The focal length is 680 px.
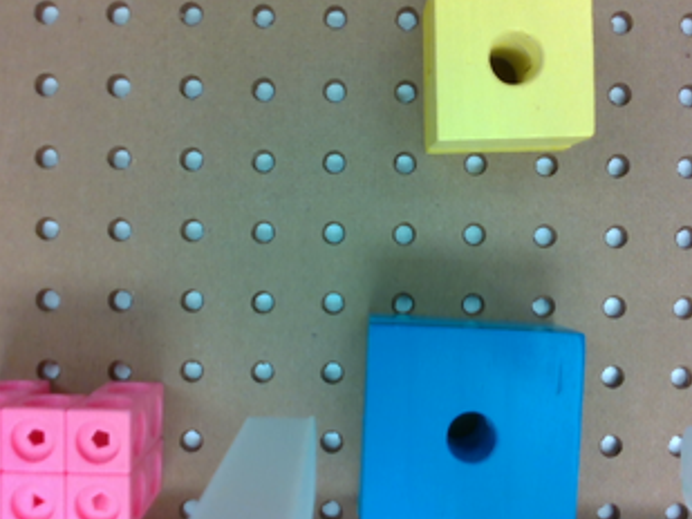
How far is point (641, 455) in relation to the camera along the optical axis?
0.251 metres

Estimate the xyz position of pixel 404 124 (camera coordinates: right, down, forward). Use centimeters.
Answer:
(2.1, -4.8, 24.5)

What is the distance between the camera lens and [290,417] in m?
0.249

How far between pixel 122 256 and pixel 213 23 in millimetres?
88

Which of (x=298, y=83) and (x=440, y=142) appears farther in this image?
(x=298, y=83)

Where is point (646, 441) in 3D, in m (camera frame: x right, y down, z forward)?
(0.109, 0.066, 0.250)

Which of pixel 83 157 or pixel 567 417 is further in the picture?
pixel 83 157

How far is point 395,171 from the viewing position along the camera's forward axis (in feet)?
0.805

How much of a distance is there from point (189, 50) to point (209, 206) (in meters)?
0.055

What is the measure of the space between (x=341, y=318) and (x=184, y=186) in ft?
0.240

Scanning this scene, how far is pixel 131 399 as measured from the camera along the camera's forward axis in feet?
0.730

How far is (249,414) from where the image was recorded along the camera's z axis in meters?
0.248

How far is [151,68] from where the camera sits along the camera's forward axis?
244 mm

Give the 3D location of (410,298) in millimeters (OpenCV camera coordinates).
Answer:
(24, 14, 248)

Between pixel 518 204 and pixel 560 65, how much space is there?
0.052 metres

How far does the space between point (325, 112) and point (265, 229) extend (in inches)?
1.85

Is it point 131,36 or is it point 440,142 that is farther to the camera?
point 131,36

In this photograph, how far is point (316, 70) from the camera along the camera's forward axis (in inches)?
9.61

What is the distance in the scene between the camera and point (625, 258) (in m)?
0.247

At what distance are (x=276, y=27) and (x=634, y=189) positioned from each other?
140 millimetres

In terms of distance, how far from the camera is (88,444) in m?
0.210
